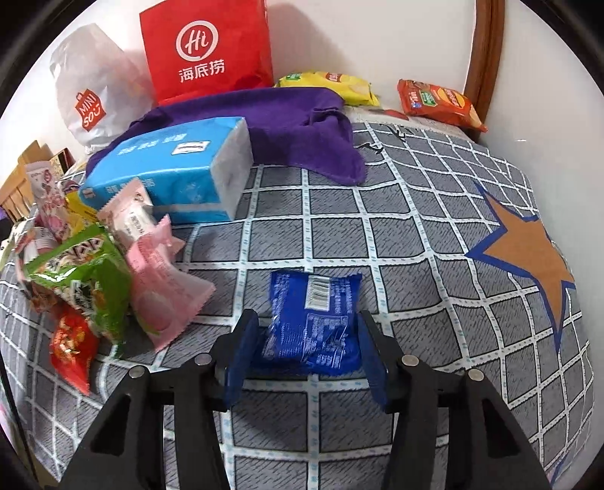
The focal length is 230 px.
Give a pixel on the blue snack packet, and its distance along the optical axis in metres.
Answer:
(313, 324), 0.106 metres

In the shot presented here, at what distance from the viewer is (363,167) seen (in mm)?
200

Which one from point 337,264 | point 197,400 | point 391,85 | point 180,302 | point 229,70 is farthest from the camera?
point 391,85

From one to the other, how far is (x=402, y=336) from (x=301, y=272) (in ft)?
0.218

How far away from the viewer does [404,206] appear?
173 mm

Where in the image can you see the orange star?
[529, 260]

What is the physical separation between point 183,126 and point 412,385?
0.749ft

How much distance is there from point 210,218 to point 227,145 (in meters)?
0.055

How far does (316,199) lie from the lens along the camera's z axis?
181mm

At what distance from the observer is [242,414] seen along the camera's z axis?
0.090 meters

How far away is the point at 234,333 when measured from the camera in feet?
0.292

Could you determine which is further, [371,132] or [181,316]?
[371,132]

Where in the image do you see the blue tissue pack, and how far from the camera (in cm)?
[170,170], 12.4 cm

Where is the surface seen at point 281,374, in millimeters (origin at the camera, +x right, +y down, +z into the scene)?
(-12, 56, 100)

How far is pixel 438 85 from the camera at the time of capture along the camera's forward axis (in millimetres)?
366

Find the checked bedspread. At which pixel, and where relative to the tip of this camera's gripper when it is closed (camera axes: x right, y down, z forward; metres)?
(415, 241), offset (0.076, -0.047, 0.024)

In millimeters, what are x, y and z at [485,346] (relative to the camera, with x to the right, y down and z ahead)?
(108, 54, 102)

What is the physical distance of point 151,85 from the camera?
0.304 m

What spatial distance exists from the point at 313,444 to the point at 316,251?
113 millimetres

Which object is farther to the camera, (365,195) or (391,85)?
(391,85)

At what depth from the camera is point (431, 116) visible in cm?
33.8
